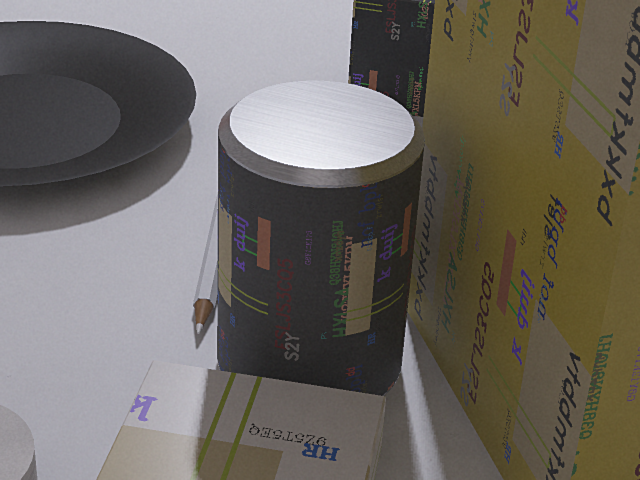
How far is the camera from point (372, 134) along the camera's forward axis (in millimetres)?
465

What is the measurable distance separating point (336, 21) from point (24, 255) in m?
0.30

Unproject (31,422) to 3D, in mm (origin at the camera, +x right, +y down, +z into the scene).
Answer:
(-108, 68, 495)

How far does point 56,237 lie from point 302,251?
0.18 m

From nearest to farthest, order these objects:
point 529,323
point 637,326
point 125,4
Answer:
point 637,326, point 529,323, point 125,4

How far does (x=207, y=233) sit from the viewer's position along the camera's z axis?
608 millimetres

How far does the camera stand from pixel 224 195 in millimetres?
470

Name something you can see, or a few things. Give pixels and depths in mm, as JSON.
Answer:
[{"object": "can", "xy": [316, 234], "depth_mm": 453}]

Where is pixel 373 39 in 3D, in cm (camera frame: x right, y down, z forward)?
(2.8, -10.5, 69.5)

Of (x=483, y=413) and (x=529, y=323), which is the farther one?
(x=483, y=413)

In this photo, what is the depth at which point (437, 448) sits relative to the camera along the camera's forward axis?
0.49 metres

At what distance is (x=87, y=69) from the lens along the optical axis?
2.381 ft

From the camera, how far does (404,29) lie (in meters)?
0.69

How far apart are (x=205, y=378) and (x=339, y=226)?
77 millimetres

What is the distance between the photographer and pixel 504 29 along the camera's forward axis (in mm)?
432

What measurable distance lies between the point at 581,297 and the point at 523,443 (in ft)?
0.26

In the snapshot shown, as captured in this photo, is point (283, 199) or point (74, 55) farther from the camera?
point (74, 55)

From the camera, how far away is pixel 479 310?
0.48 metres
